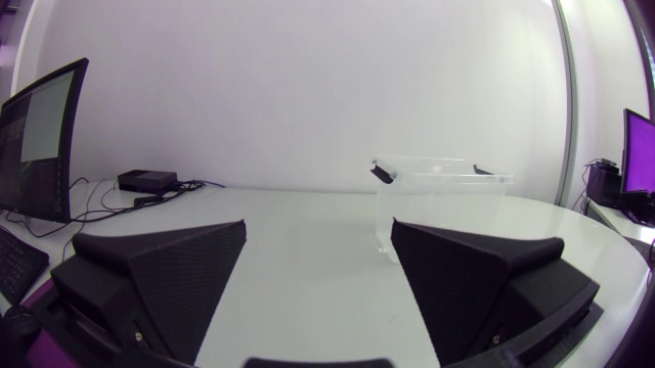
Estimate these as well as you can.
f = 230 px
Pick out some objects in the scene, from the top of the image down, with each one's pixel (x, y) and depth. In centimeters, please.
1. black box: [158, 183], 64.5 cm
2. clear plastic bin: [453, 194], 34.8 cm

